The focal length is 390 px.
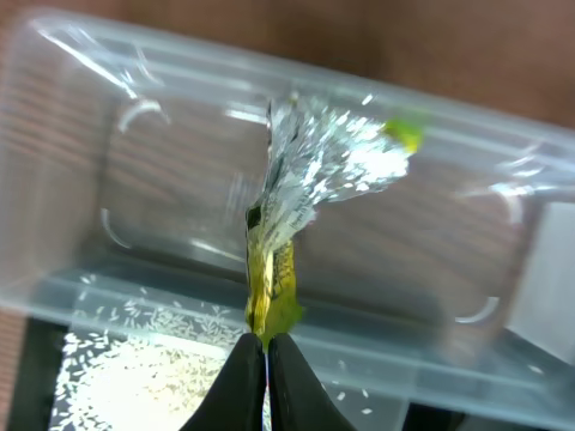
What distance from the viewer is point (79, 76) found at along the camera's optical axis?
25.6 centimetres

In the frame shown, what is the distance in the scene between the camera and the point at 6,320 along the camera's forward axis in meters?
0.27

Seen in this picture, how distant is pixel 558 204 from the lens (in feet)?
0.91

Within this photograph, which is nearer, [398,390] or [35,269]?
[35,269]

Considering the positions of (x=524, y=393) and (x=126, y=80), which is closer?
(x=126, y=80)

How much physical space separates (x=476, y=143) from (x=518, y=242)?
77 millimetres

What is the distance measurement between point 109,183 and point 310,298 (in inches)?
6.38

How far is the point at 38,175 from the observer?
0.852 ft

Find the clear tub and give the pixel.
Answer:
(36,240)

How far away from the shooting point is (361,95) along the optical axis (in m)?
0.27

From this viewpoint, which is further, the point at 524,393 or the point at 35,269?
the point at 524,393

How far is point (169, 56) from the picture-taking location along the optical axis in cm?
26.0

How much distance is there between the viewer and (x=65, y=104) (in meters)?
0.26

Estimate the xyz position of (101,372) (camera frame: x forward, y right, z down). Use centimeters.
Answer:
(27.2, -13.5, 11.4)

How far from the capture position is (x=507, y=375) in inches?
11.38

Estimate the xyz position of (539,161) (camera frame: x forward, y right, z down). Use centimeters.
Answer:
(28.1, 17.7, -3.8)

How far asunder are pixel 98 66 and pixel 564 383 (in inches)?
15.76

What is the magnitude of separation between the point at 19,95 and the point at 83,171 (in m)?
0.07

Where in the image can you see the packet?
[298, 205]
